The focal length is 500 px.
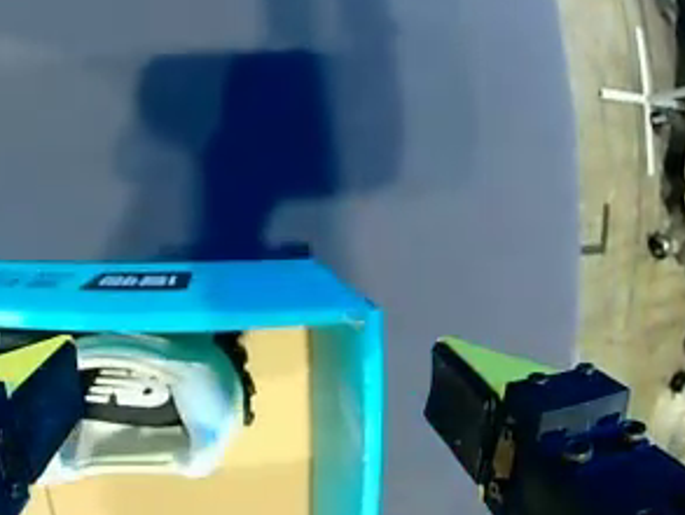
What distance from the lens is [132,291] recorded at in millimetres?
226

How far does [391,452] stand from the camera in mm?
380

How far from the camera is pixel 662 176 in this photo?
1.391m

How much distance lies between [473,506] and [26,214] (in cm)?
44.6

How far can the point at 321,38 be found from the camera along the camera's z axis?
0.326m

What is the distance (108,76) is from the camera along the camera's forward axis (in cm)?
29.5

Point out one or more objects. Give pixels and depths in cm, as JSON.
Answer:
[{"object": "shoe", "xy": [127, 394], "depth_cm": 28.0}]

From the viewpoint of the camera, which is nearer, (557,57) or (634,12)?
(557,57)

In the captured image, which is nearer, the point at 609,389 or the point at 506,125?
the point at 609,389

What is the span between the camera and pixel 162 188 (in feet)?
1.030

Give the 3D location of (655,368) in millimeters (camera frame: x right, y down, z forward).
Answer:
(1133, 452, 1498)

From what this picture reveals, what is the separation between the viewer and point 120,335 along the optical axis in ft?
0.806

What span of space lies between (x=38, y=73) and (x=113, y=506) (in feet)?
1.112

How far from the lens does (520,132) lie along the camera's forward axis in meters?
0.372

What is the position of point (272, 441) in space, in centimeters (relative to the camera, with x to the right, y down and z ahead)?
(-4.7, 13.9, 35.1)

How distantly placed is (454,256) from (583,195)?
1.126 meters

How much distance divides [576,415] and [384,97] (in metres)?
0.301

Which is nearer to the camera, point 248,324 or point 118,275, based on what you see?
point 248,324
